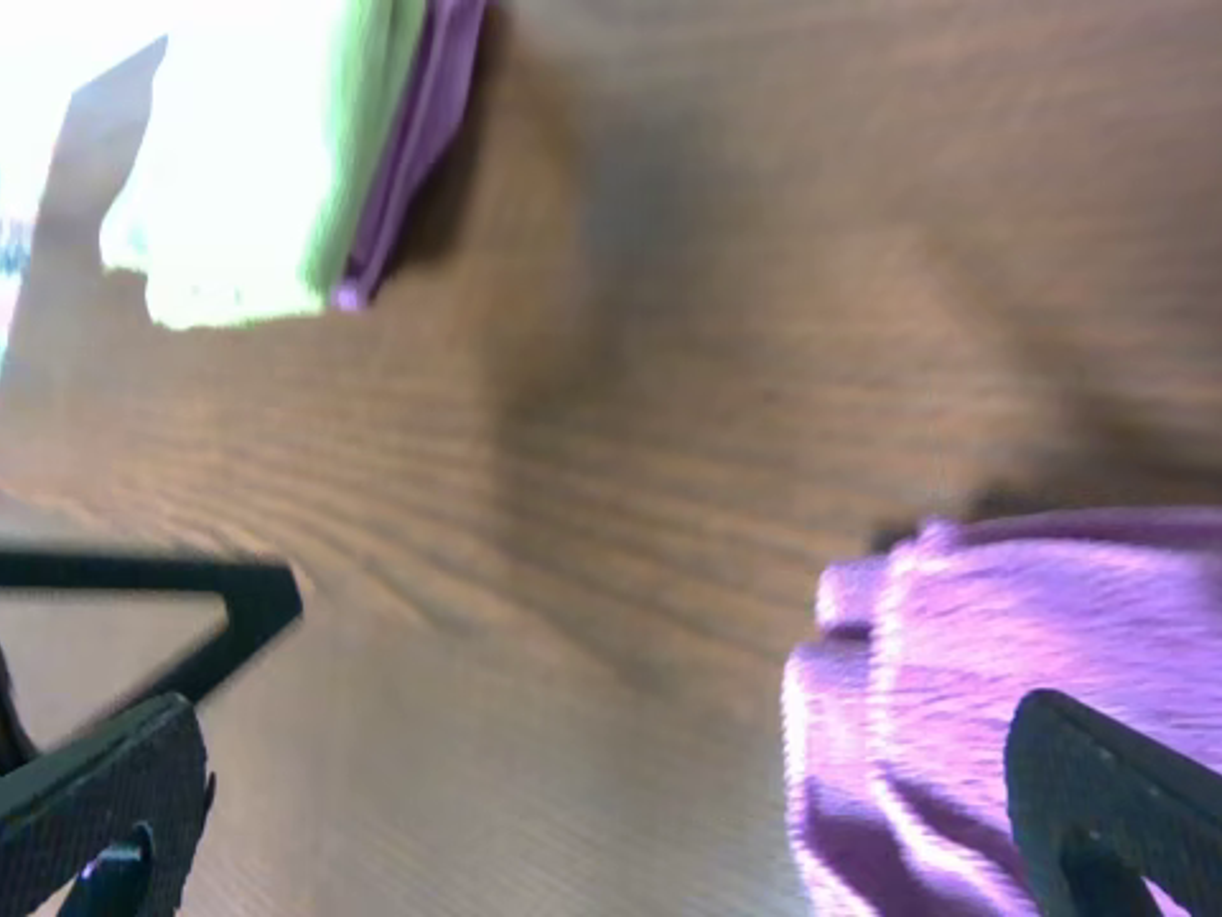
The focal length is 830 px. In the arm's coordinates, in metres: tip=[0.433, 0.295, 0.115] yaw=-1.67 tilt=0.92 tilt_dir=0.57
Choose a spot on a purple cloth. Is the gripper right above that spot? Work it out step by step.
Purple cloth: at (1215, 622)
Going straight down, the gripper lands at: (872, 722)
Error right in the picture ~ 0.057 m
Error up in the picture ~ 0.017 m
Picture right, in the arm's axes = (cos(yaw), sin(yaw)) = (cos(-1.67), sin(-1.67)) = (-0.099, -0.995)
Picture up, in the arm's axes = (-sin(yaw), cos(yaw)) = (0.995, -0.099)
Move = error right * picture right + error up * picture up = 0.057 * (-0.099, -0.995) + 0.017 * (0.995, -0.099) = (0.011, -0.058) m
Target = tip + move = (0.433, 0.295) + (0.011, -0.058) = (0.444, 0.237) m
Length of the move = sqrt(0.011**2 + (-0.058)**2) = 0.059 m
Lined up (within 0.02 m)? 0.059 >= 0.02, so no
